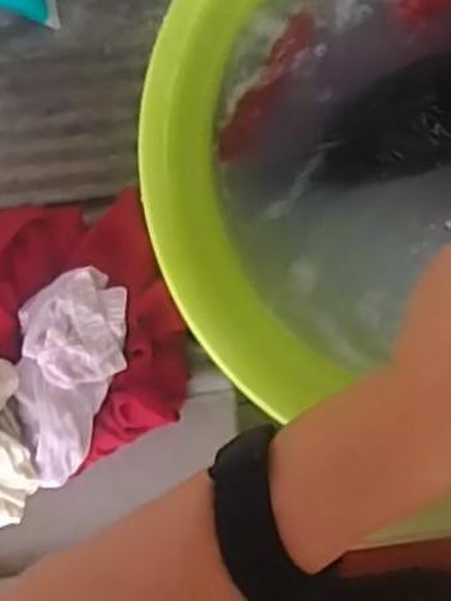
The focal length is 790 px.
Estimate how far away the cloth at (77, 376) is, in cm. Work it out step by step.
Edge pixels: (74, 269), (66, 482)
Physical size: about 14.1 cm
Size in pixels = sqrt((74 - 66)^2 + (482 - 269)^2) = 213 px
Distance = focal length * physical size / size in pixels = 790 * 14.1 / 213 = 52.3 cm
